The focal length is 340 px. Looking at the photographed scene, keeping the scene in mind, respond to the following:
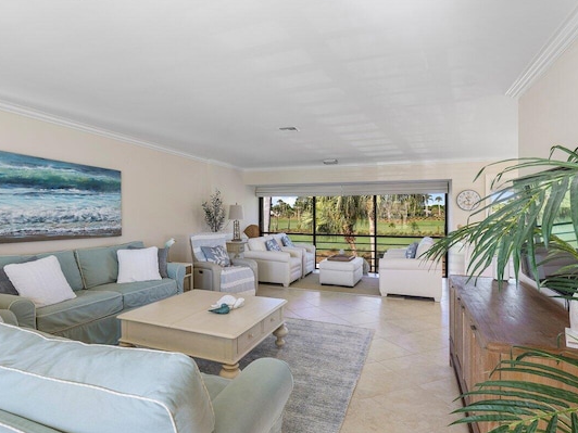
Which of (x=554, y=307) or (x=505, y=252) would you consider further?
(x=554, y=307)

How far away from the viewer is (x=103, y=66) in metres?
2.27

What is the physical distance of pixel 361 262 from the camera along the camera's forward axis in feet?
21.3

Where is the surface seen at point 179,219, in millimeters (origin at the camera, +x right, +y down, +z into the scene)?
(-1801, 53, 5418)

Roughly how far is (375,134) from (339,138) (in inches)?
18.4

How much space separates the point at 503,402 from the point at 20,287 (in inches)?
131

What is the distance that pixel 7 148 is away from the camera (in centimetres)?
307

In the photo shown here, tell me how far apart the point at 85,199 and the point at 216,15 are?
3032 millimetres

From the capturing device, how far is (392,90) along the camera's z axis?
9.23 feet

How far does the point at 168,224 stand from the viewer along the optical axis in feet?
16.9

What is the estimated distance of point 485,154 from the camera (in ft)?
19.1

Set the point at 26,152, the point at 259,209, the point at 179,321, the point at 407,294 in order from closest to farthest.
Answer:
1. the point at 179,321
2. the point at 26,152
3. the point at 407,294
4. the point at 259,209

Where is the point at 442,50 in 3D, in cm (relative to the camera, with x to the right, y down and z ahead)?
(96, -104, 216)

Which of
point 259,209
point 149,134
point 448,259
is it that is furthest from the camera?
point 259,209

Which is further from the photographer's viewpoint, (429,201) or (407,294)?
(429,201)

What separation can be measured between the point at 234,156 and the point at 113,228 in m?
2.49

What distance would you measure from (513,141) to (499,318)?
3.83m

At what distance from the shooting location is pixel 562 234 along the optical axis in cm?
171

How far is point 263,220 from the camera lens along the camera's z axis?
8297mm

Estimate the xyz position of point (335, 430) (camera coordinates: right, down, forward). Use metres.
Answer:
(0.28, 1.30, 2.06)

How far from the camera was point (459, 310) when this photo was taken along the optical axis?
8.43 ft

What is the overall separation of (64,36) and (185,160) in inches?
147

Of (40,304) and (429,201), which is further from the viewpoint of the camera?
(429,201)
